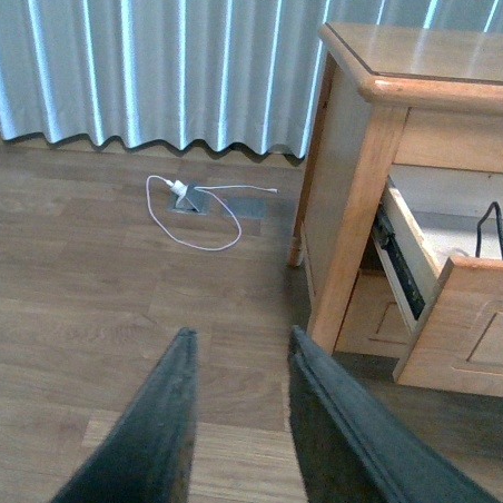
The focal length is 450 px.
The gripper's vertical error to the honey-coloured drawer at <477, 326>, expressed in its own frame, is 16.2 cm down.
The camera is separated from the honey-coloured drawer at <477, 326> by 36.4 cm.
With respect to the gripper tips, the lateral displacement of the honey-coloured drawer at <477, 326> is 22.8 cm to the right.
